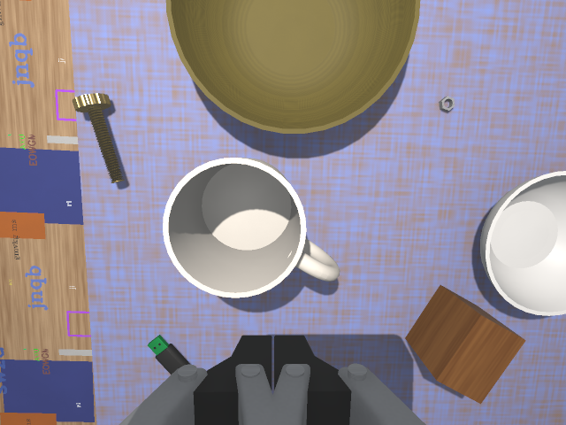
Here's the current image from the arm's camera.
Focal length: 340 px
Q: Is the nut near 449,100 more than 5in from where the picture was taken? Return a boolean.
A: true
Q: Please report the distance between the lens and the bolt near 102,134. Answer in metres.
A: 0.249
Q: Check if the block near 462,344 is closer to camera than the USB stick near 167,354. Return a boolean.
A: true
